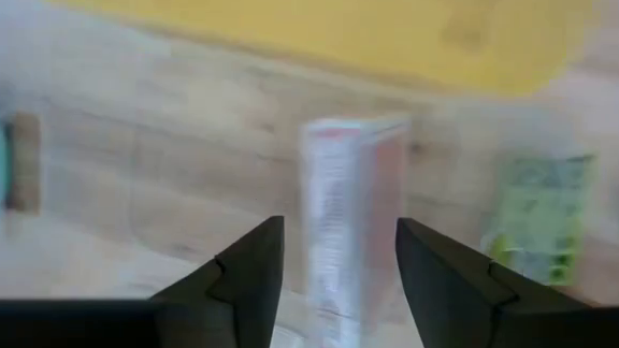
pixel [288, 98] camera range (centimeters) = 18
camera distance difference pixel [260, 24] vs pixel [33, 308] (centimeters) = 14
distance from pixel [615, 163] to pixel [288, 98] (centimeters) = 16
pixel [615, 163] depth estimate (centimeters) = 16
pixel [564, 61] camera distance (centimeters) = 16
estimated 3D distance, pixel [504, 174] to pixel [260, 24] (centimeters) = 14
depth to pixel [504, 174] (centimeters) = 17
pixel [575, 189] depth estimate (centimeters) = 15
